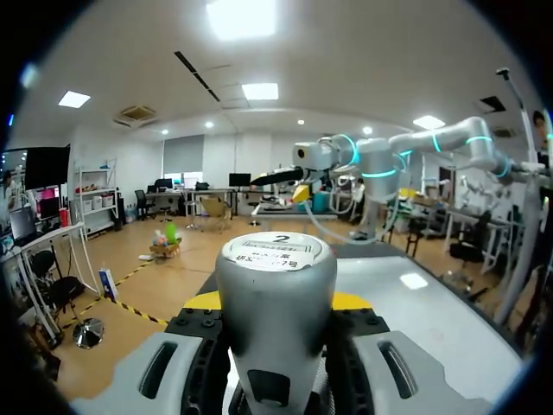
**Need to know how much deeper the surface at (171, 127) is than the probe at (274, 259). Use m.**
3.78 meters

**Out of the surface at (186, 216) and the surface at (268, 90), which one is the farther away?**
The surface at (186, 216)

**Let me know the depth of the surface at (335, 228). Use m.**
3.77 meters

